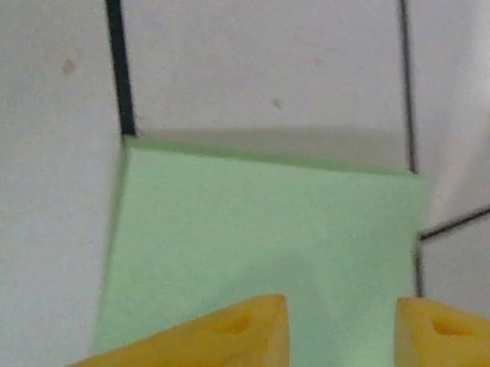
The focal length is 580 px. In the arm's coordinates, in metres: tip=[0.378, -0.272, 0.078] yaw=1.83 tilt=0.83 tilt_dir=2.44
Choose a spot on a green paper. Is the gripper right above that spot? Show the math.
Green paper: at (220, 227)
Where the gripper would land: (157, 244)
Offset right in the image ~ 0.017 m
Offset up in the image ~ 0.003 m
Image right, in the arm's axes = (cos(yaw), sin(yaw)) = (cos(1.83), sin(1.83)) = (-0.256, 0.967)
Image up, in the arm's axes = (-sin(yaw), cos(yaw)) = (-0.967, -0.256)
Move = offset right * image right + offset up * image up = 0.017 * (-0.256, 0.967) + 0.003 * (-0.967, -0.256) = (-0.007, 0.016) m
Goal = tip + move = (0.378, -0.272) + (-0.007, 0.016) = (0.371, -0.256) m
Length of the move = sqrt((-0.007)**2 + 0.016**2) = 0.017 m
Lined up (within 0.02 m)? 0.017 < 0.02, so yes
